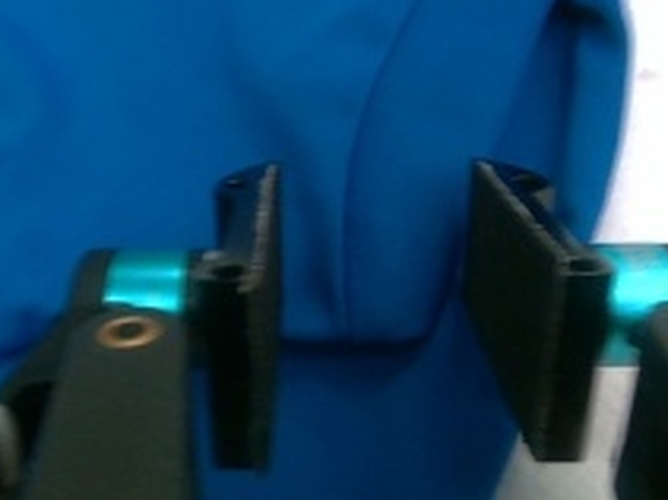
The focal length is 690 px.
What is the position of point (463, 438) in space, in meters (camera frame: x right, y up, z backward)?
(0.019, -0.027, -0.102)

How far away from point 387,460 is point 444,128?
56mm

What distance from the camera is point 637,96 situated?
120 mm

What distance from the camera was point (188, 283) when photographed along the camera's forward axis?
82 mm

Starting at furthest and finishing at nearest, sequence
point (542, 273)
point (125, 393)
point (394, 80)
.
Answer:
point (394, 80), point (542, 273), point (125, 393)

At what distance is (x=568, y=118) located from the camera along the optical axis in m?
0.11

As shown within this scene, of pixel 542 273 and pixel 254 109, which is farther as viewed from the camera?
pixel 254 109

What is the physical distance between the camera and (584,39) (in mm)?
118

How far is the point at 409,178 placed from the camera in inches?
4.56

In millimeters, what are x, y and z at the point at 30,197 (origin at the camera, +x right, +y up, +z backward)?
(-61, 11, -136)

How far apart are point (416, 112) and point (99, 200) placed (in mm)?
64

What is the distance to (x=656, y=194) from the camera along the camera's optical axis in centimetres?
11.4

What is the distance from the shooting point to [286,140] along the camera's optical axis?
5.12 inches

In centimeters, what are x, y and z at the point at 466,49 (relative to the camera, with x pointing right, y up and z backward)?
(2.4, 3.7, -12.5)

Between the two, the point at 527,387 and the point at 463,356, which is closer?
the point at 527,387

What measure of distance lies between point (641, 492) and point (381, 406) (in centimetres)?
4.1

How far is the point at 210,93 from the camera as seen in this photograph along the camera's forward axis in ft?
0.47

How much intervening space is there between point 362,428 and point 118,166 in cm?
7.3

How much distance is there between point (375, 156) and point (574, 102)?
0.03m

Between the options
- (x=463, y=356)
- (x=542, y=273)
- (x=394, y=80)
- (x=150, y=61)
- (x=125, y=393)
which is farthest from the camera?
(x=150, y=61)

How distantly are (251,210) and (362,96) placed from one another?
0.155 feet

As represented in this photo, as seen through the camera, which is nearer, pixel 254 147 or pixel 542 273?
pixel 542 273

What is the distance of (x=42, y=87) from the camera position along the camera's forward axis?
0.492ft
